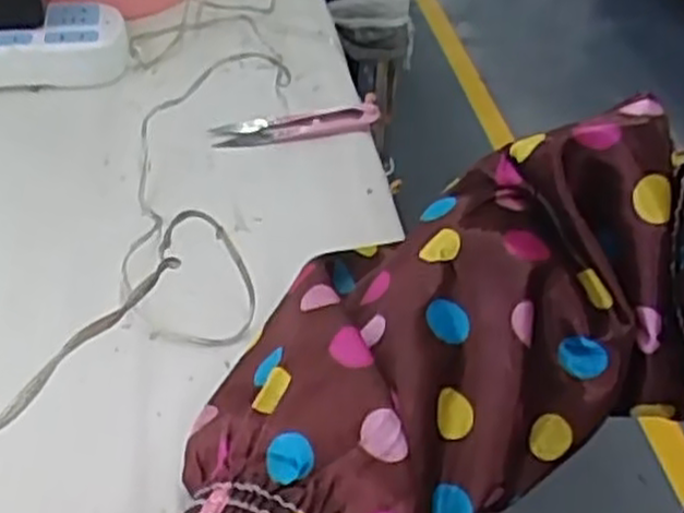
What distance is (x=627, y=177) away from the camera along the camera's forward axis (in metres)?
0.301

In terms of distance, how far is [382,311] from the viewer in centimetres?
30.3

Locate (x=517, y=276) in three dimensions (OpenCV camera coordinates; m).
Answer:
(0.063, 0.007, 0.302)

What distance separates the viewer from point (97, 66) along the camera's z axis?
520mm

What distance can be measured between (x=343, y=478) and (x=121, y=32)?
402 millimetres

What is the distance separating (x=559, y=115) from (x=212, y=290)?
6.159 ft

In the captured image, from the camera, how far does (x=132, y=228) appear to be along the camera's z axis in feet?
1.369

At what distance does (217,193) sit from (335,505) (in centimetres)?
23.1

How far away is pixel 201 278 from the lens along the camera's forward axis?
1.295 feet

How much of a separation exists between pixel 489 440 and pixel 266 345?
91 mm

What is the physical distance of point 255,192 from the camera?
0.445 m

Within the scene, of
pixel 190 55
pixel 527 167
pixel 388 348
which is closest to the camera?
pixel 388 348

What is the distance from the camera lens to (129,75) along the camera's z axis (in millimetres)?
535

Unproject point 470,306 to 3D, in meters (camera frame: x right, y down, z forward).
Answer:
(0.046, 0.018, 0.302)

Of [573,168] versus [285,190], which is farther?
[285,190]

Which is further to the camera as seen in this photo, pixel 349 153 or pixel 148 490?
pixel 349 153

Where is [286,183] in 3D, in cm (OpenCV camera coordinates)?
(-3.1, -4.0, 45.3)

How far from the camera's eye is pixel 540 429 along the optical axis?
312mm

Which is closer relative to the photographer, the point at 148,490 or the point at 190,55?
the point at 148,490

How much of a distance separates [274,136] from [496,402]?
0.842 ft

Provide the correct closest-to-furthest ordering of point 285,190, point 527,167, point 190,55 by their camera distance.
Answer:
point 527,167
point 285,190
point 190,55

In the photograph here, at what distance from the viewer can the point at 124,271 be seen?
38.4 cm

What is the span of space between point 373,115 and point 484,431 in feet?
0.878
